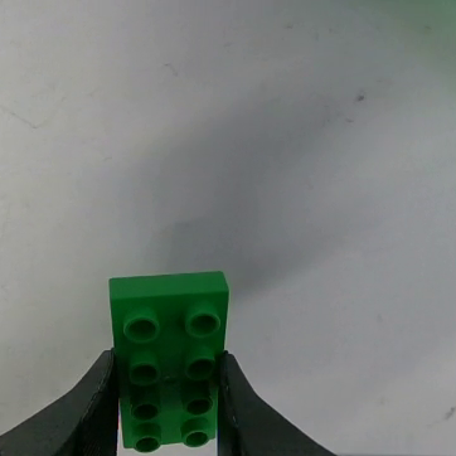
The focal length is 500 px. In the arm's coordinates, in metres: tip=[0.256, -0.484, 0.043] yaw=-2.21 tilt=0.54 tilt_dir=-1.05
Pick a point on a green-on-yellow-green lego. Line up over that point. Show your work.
Green-on-yellow-green lego: pixel (169, 318)
Spot straight below the gripper: (171, 360)
Gap right in the image ≈ -0.004 m
Gap up in the image ≈ 0.020 m
Image right, in the arm's axes = (cos(yaw), sin(yaw)) = (cos(-2.21), sin(-2.21)) = (-0.597, -0.803)
Image up, in the arm's axes = (-sin(yaw), cos(yaw)) = (0.803, -0.597)
Move = gap right × image right + gap up × image up = -0.004 × (-0.597, -0.803) + 0.020 × (0.803, -0.597) = (0.018, -0.009) m
New position = tip + move = (0.256, -0.484) + (0.018, -0.009) = (0.274, -0.493) m
Length of the move = √(0.018² + (-0.009)²) = 0.02012 m
Lined up already (within 0.02 m)? 0.02012 ≥ 0.02, so no
